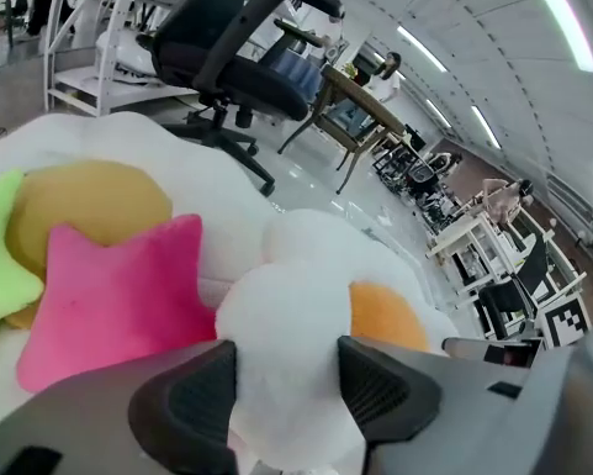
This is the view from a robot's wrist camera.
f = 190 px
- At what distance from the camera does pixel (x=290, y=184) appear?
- 42.8 in
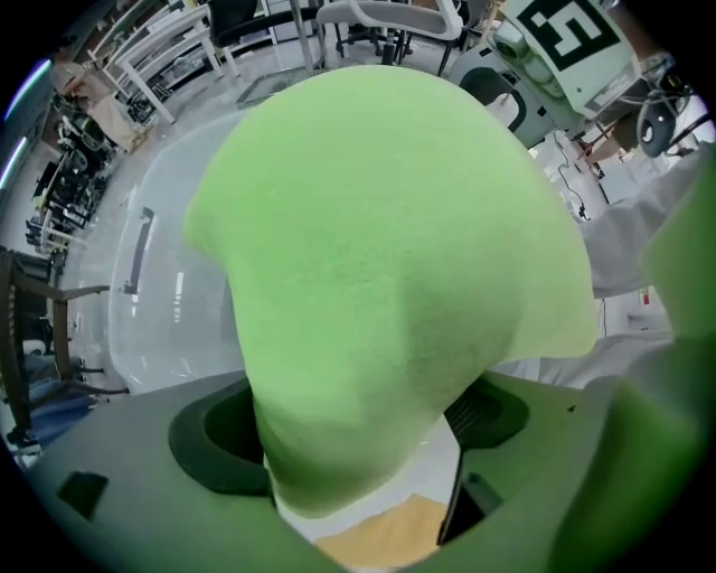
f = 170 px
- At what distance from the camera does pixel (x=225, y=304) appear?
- 15.6 in
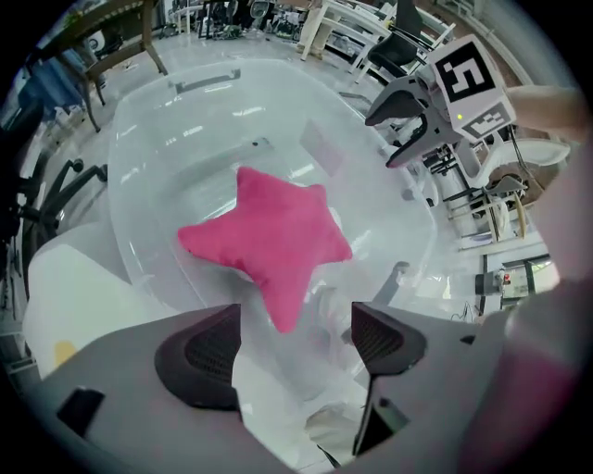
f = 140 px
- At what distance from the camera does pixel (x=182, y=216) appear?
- 13.4 in
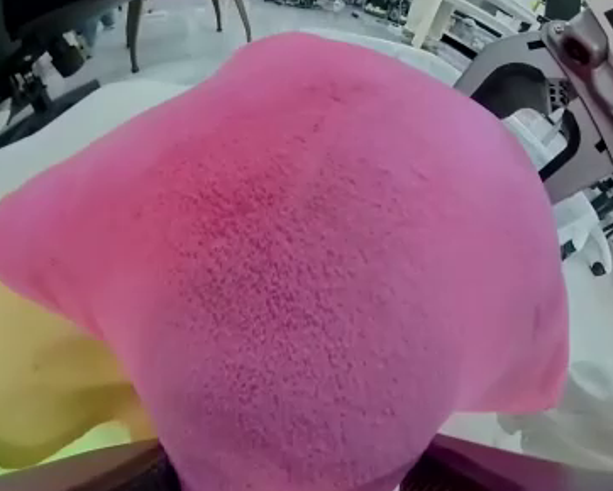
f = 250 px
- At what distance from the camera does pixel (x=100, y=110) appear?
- 10.8 in
